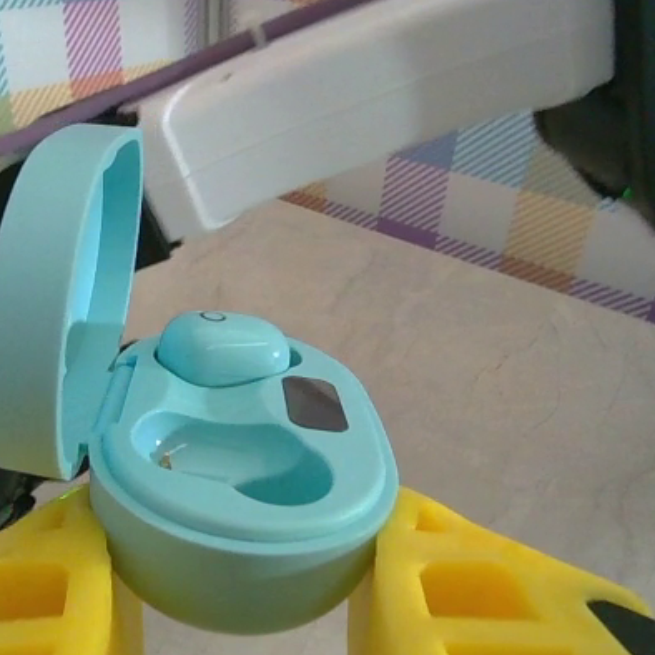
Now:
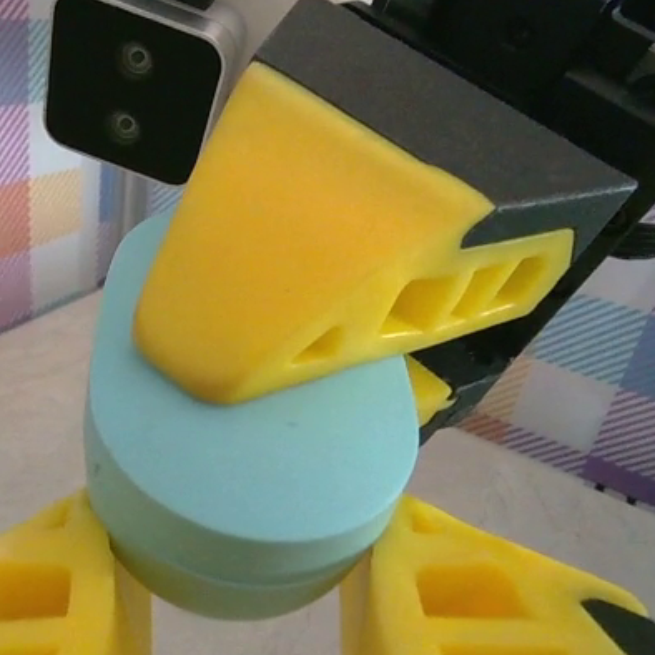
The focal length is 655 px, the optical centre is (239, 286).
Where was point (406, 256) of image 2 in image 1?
out of view
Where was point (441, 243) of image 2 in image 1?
out of view
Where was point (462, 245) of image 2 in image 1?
out of view
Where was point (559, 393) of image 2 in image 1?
[623, 241]
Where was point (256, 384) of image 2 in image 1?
moved
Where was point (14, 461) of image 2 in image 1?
hidden
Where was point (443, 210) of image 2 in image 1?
out of view
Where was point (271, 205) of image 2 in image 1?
out of view
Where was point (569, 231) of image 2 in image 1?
moved
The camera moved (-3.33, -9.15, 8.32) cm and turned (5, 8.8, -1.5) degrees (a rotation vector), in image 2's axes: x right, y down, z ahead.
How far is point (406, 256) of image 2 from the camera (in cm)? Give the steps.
Match in image 1: out of view, so can't triangulate
Depth ≈ 6.8 cm
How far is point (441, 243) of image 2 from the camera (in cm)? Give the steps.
Match in image 1: out of view, so can't triangulate
Depth ≈ 6.9 cm
